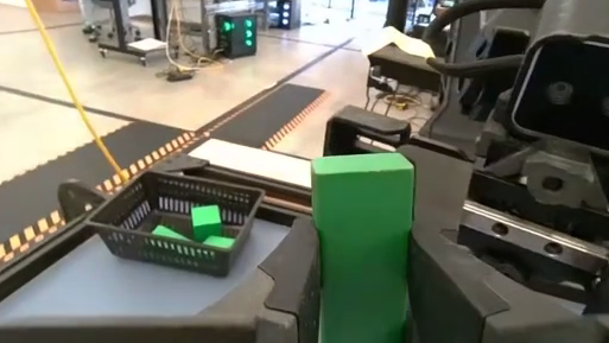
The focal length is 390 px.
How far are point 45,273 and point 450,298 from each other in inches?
17.20

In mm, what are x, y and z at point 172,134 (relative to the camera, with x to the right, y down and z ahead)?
(-899, -252, 2699)

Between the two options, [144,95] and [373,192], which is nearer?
[373,192]

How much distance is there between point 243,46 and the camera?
15.690 ft

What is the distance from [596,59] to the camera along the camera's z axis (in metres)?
0.106

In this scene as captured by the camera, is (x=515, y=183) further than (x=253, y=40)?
No

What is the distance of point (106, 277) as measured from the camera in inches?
15.54

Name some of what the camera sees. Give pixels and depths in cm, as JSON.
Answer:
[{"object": "green bar block", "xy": [359, 255], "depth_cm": 10.0}, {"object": "black basket", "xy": [176, 227], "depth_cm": 47.1}]

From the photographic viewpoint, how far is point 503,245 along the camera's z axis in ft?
0.449

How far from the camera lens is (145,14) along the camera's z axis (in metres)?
4.855

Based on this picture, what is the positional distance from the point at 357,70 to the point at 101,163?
10.200 ft

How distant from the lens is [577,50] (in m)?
0.107

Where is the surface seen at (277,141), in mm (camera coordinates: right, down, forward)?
(-186, -207, 2717)

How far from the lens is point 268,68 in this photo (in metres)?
4.349

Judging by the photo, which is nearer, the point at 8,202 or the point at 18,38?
the point at 8,202

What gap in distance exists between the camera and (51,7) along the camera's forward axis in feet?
17.775

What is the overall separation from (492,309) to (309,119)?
3095 mm

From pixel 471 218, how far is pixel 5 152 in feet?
9.285
